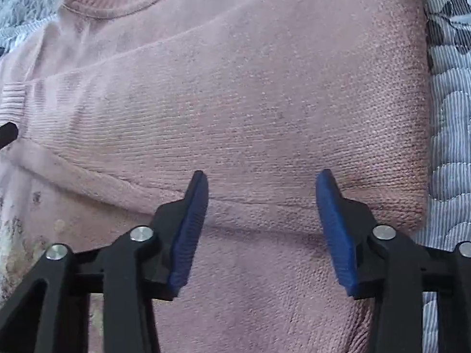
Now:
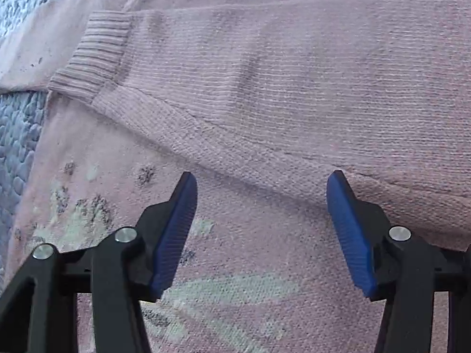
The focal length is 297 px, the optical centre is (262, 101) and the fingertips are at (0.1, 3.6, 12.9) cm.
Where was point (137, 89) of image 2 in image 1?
[32, 140]
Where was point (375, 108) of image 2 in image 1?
[136, 132]
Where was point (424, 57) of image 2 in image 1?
[166, 87]
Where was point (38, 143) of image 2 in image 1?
out of view
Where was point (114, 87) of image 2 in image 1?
[20, 140]
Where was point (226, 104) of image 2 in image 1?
[66, 142]
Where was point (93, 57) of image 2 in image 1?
[7, 119]
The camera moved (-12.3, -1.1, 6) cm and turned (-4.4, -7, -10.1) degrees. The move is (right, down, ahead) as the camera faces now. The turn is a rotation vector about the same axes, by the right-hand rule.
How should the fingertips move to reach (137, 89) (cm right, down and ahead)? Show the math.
In image 1: (32, 140)
Lens distortion: too large to triangulate
Depth by eye ≈ 21.2 cm
Right of the camera ≈ -9.5 cm
Down from the camera ≈ -0.9 cm
From the fingertips = (right, down, depth) − fingertips = (-9.5, -0.9, 21.2) − (0.1, 3.6, 12.9) = (-9.6, -4.5, 8.3) cm
Would closing now pinch that exact spot? no
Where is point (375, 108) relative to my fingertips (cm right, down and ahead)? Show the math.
In image 1: (136, 132)
Lens distortion: too large to triangulate
Depth by eye ≈ 14.2 cm
Right of the camera ≈ 5.7 cm
Down from the camera ≈ 0.4 cm
From the fingertips = (right, down, depth) − fingertips = (5.7, 0.4, 14.2) − (0.1, 3.6, 12.9) = (5.6, -3.2, 1.3) cm
Would closing now pinch that exact spot? no
